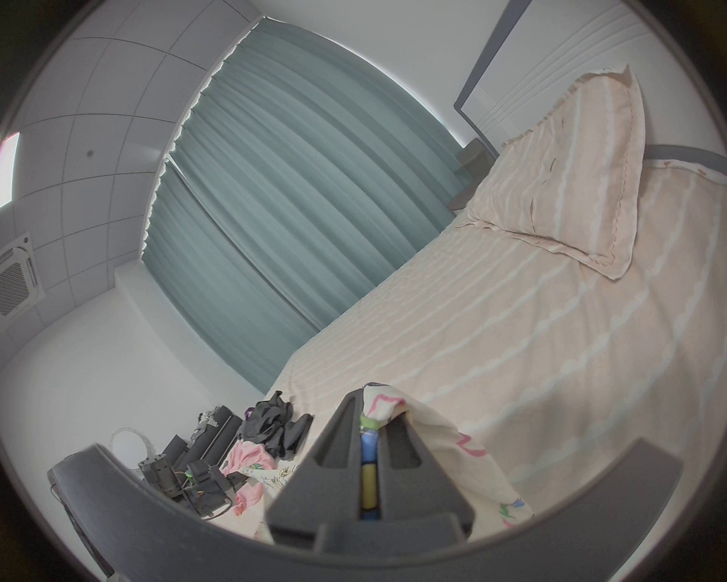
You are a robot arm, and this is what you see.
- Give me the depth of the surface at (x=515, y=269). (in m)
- 0.33 meters.
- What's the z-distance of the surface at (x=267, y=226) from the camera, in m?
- 1.42 meters.
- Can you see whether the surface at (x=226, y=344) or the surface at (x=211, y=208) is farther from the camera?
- The surface at (x=226, y=344).
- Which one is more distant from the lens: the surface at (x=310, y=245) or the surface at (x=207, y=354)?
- The surface at (x=207, y=354).
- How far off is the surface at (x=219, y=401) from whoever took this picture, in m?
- 1.84 meters.
